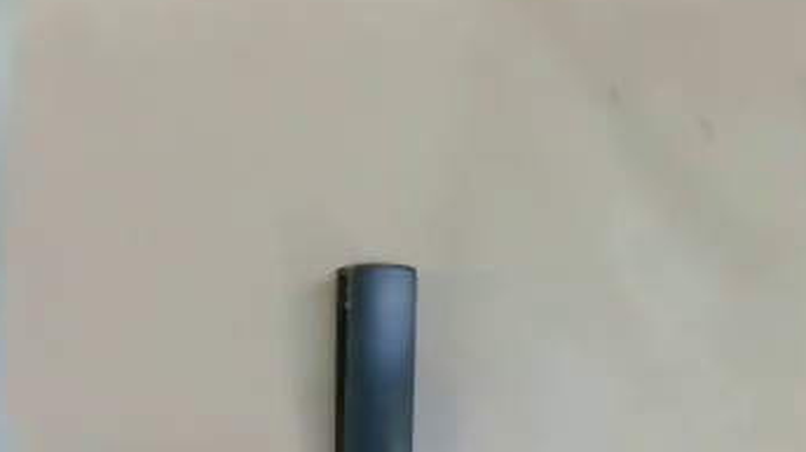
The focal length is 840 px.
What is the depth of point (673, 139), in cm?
45.3
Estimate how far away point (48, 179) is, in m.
0.381
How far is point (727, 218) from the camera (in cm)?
45.4
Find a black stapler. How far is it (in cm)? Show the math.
Location: (376, 425)
Edges: (336, 392), (413, 392)
Apparent span = 413 - 336 = 77 px
True span: about 3.4 cm
Depth = focal length * true span / apparent span = 840 * 3.4 / 77 = 37.1 cm
